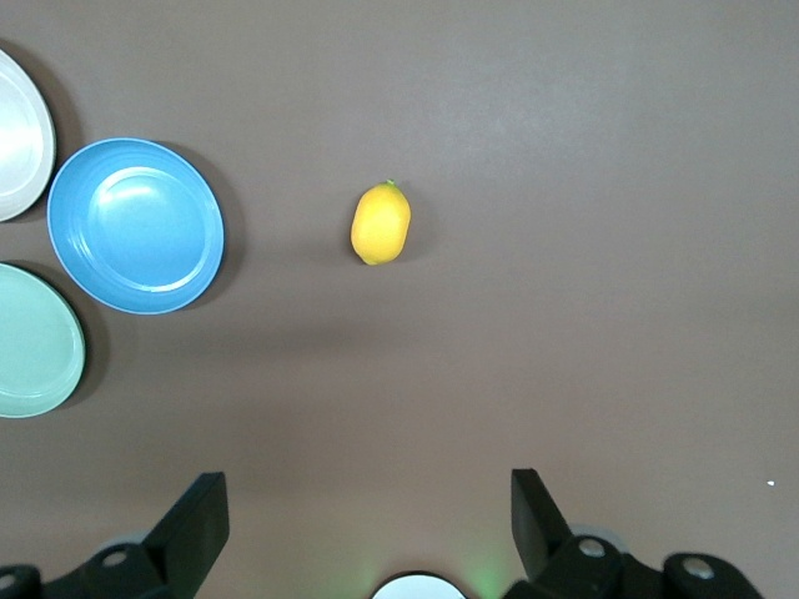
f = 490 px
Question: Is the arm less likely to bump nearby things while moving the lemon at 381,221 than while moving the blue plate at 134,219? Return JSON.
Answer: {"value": "yes"}

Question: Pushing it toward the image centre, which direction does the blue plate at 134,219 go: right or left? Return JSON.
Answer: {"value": "right"}

